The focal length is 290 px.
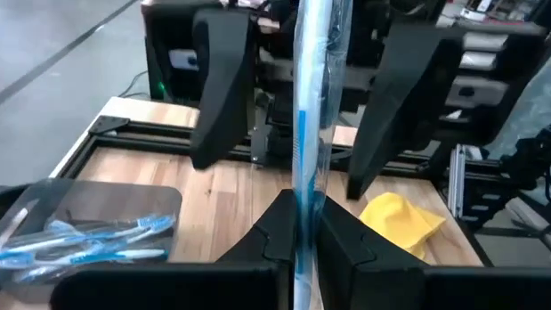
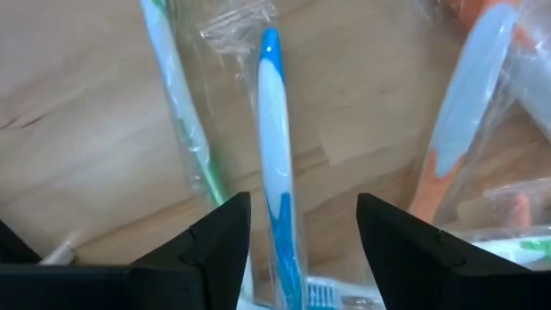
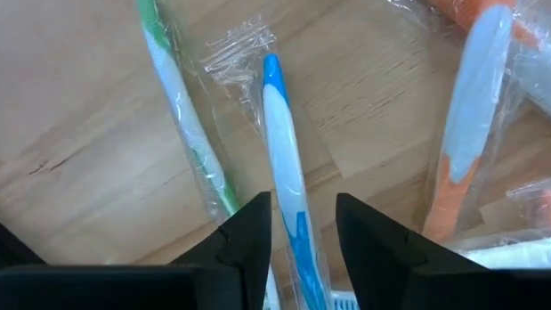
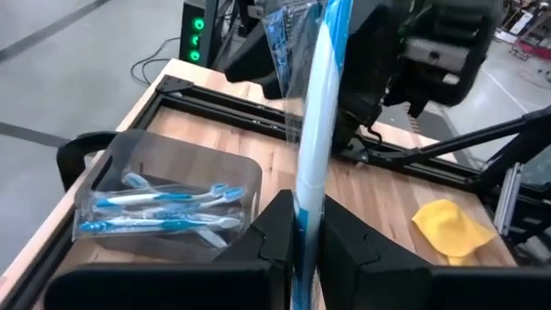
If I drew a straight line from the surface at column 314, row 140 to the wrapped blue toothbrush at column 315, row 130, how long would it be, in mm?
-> 3 mm
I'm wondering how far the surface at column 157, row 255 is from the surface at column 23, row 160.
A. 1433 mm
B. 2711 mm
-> A
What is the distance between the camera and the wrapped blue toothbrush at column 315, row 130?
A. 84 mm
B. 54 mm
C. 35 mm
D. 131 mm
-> A
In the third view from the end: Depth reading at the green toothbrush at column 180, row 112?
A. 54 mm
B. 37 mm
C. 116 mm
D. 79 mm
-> C
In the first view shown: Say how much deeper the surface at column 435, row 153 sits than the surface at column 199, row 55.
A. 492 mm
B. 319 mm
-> A
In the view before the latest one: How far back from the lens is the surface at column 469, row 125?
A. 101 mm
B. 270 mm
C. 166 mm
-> A
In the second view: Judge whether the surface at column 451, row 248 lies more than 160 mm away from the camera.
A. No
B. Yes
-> A
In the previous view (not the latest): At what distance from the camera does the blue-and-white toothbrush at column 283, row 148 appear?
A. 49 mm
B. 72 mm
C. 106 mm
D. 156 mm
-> C
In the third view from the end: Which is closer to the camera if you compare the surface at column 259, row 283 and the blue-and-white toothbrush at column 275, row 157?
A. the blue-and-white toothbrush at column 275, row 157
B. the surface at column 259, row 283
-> A
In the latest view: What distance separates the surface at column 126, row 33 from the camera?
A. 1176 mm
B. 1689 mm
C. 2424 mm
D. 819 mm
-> C
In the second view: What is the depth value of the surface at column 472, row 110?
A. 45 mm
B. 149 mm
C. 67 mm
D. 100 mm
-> D
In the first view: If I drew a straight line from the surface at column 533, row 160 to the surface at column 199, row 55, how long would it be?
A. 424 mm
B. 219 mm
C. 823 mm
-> C
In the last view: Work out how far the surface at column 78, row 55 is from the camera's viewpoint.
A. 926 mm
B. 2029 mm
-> B
